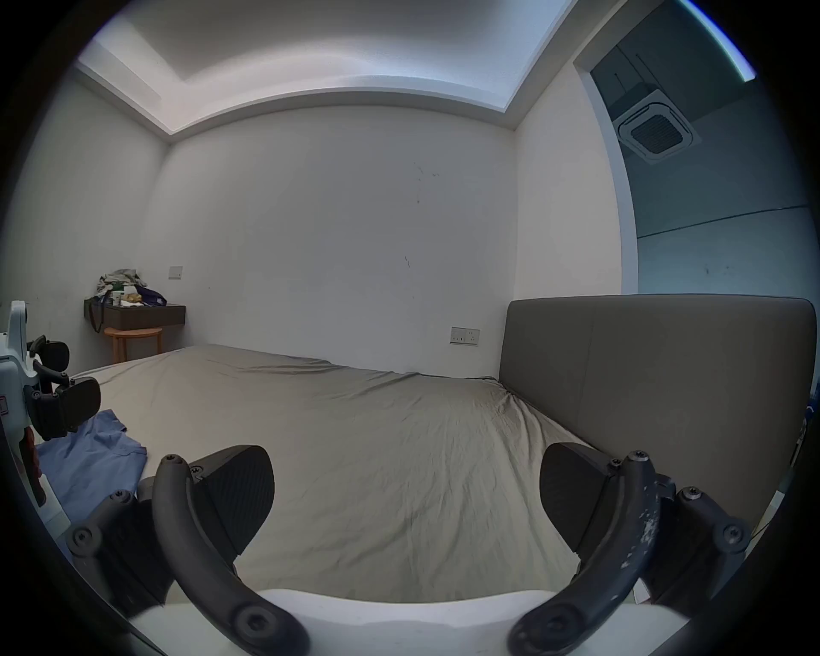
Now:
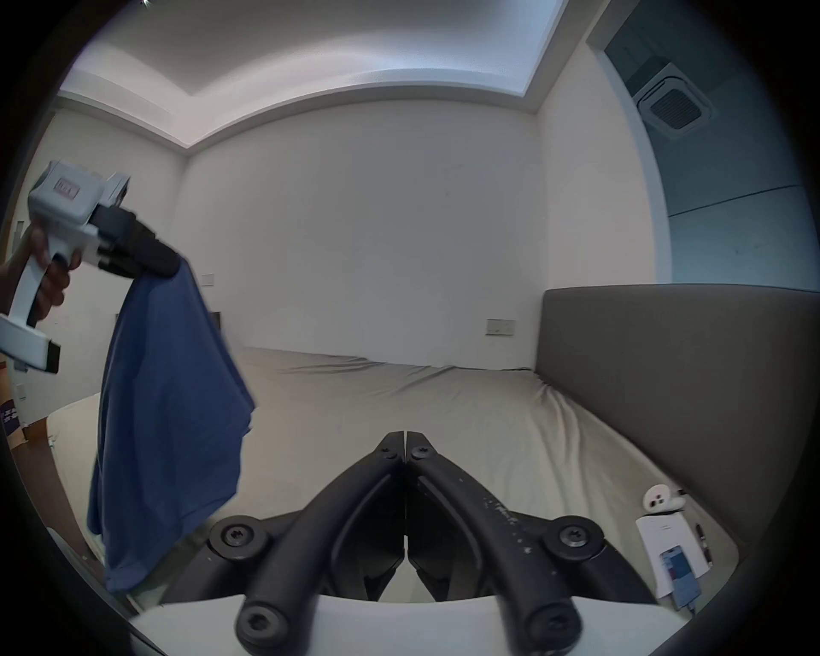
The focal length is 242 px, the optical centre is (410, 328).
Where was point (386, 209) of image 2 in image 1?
[358, 212]
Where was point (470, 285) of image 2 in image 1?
[436, 293]
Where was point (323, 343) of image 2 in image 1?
[286, 344]
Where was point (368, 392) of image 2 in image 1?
[328, 395]
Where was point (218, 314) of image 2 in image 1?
[184, 307]
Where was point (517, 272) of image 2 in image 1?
[484, 282]
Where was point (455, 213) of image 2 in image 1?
[426, 220]
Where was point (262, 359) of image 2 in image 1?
[224, 357]
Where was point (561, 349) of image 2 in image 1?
[525, 359]
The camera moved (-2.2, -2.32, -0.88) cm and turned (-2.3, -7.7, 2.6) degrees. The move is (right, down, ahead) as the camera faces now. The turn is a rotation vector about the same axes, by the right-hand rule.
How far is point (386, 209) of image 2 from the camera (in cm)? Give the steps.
In image 1: (358, 212)
Lens distortion: too large to triangulate
Depth by eye ≈ 135.4 cm
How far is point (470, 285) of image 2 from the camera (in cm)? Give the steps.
In image 1: (436, 293)
Lens distortion: small
Corrected for the turn = (436, 293) rotated by (2.3, 7.7, -2.6) degrees = (468, 280)
Shift in y = 280 − 285 = -5 px, too small to triangulate
Depth by eye ≈ 137.4 cm
